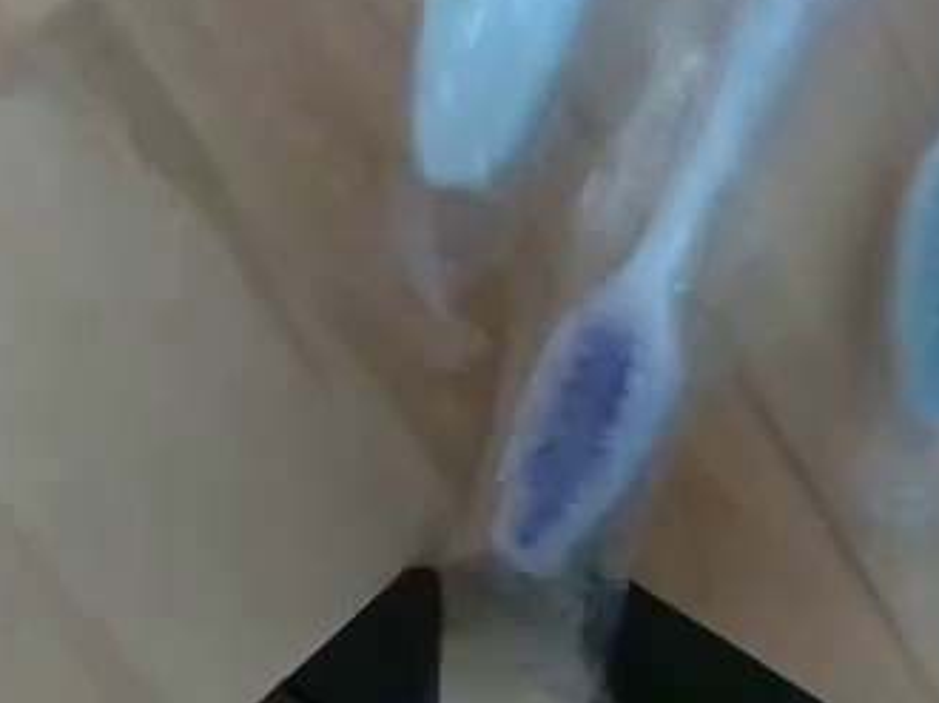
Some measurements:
the purple-bristled toothbrush at (610,362) distance from fingertips (millimetres) ... 32
